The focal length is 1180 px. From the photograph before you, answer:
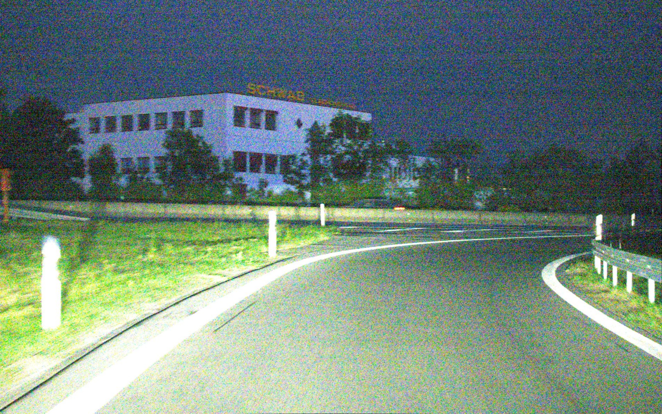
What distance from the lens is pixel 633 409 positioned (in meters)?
8.82

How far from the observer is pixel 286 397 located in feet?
28.9

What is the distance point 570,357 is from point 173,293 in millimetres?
7280

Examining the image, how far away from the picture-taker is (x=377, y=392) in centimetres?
912

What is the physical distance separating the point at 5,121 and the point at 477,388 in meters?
12.1

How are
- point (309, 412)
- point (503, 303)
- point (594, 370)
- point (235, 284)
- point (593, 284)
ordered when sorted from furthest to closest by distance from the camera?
point (593, 284) → point (235, 284) → point (503, 303) → point (594, 370) → point (309, 412)

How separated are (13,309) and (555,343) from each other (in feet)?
21.7

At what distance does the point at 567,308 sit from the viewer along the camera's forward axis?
1710 cm

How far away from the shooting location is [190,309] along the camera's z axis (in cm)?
1468

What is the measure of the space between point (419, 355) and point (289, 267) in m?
11.6

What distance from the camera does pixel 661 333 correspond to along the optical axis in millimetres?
14132

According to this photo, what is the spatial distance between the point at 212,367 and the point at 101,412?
2.24 metres

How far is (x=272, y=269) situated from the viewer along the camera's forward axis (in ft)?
74.4

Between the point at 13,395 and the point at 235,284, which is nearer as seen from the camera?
the point at 13,395

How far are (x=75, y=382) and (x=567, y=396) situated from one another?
3831 millimetres

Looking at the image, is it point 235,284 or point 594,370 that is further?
point 235,284

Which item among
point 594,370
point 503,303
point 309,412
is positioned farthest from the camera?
point 503,303

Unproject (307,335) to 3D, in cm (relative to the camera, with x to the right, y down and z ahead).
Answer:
(-23, 143, 1280)

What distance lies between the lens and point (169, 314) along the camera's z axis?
14377 millimetres

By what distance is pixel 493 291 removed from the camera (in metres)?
19.9

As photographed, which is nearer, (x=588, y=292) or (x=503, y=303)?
(x=503, y=303)

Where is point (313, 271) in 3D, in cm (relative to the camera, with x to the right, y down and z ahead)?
(-28, 129, 2237)

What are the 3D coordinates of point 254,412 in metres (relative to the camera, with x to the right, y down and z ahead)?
(-0.52, 1.45, 8.26)
